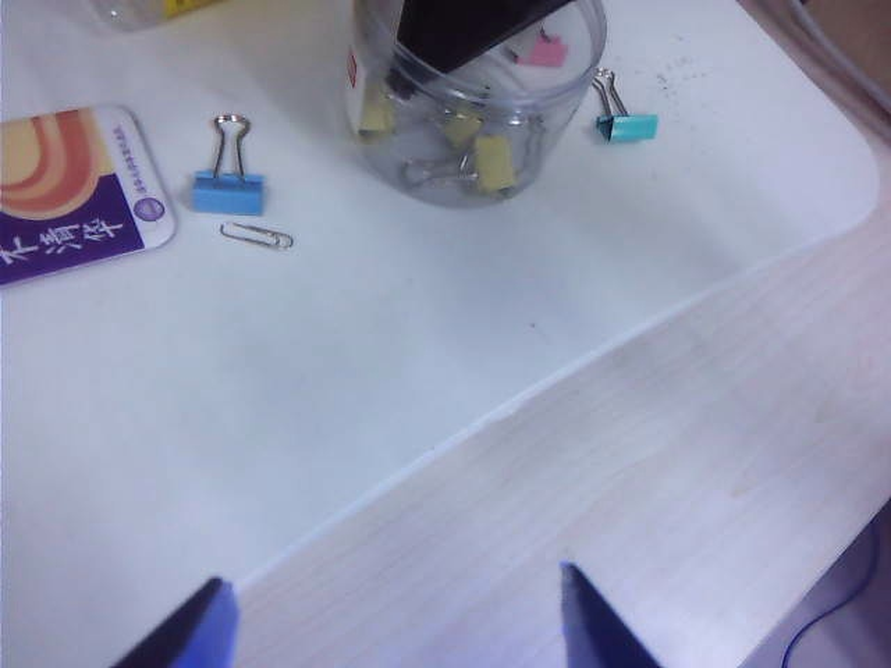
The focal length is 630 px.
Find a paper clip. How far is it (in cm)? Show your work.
Location: (258, 234)
Edges: (220, 227), (292, 243)
Apparent size = sqrt((292 - 220)^2 + (243 - 227)^2) = 74 px
Physical size ≈ 2.8 cm
Distance = focal length * physical size / apparent size = 630 * 2.8 / 74 = 23.8 cm
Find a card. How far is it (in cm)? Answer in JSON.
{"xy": [70, 188], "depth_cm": 23.9}
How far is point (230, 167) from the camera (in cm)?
26.2
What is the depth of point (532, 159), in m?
0.286
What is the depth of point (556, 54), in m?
0.334
